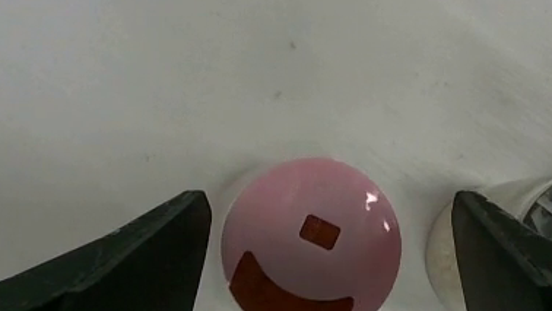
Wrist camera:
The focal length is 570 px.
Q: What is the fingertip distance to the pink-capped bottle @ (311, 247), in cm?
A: approx 1.3 centimetres
